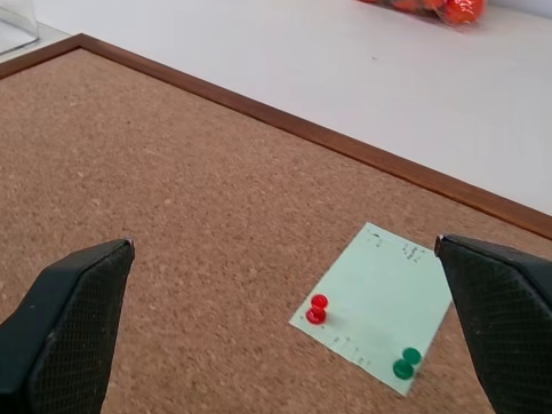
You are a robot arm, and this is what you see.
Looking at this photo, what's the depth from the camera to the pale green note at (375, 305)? 18.8 centimeters
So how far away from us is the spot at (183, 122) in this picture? 27.8 centimeters
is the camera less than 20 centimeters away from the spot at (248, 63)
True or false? False
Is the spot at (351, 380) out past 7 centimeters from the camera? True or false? True
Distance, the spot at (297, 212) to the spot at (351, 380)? 8.9 centimeters
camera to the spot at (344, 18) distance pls 47.7 centimeters
